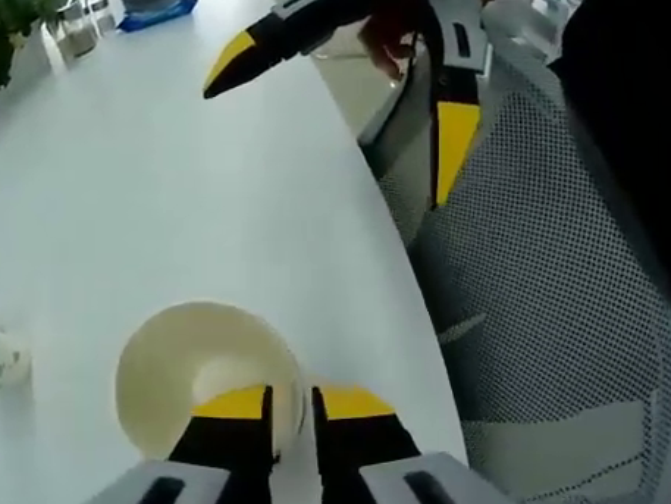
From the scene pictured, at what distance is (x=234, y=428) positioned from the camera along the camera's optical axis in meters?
0.077

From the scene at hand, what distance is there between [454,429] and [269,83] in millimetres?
414

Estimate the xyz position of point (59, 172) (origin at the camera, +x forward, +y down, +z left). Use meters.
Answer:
(0.246, -0.092, 0.317)

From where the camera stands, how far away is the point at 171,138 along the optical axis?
283 mm

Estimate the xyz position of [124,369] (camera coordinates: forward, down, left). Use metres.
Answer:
(0.093, 0.047, 0.079)

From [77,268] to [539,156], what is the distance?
410 millimetres

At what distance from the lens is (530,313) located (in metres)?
0.229

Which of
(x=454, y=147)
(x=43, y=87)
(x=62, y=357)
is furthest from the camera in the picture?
(x=43, y=87)

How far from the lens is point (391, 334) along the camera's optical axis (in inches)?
8.85

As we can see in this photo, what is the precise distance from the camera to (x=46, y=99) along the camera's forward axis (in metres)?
0.307

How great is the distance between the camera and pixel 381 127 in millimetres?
290

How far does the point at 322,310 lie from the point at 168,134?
250 millimetres

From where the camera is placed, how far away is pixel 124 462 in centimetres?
14.7

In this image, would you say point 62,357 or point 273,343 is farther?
point 62,357

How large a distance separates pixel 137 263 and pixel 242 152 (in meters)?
0.147

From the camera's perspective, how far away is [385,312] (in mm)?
232

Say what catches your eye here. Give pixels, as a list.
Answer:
- grey mesh chair (548, 300)

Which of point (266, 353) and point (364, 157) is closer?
point (266, 353)
